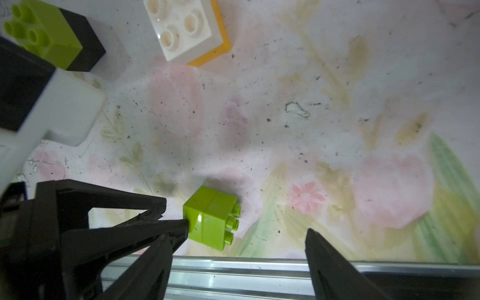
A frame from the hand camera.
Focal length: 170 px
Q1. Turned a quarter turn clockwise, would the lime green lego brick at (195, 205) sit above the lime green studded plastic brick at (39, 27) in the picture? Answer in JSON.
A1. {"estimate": "no"}

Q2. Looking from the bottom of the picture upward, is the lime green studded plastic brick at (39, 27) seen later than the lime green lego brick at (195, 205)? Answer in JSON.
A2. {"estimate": "yes"}

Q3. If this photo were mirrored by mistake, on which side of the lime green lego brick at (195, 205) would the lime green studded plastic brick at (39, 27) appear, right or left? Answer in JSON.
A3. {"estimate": "right"}

